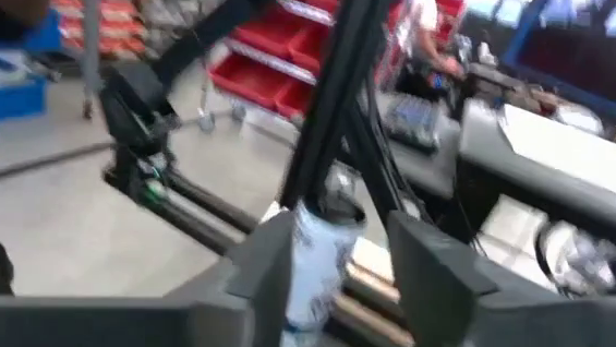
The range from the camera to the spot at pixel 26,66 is 207.6 centimeters.
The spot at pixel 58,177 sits 175.7 centimeters from the camera.
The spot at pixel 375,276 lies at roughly 44.6 centimeters from the camera.
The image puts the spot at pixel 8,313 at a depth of 3.5 centimeters.
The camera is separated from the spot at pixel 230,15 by 42.9 centimeters.
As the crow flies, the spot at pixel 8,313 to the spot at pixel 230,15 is 44.9 centimeters.
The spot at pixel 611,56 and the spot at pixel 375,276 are 65.5 centimeters apart.
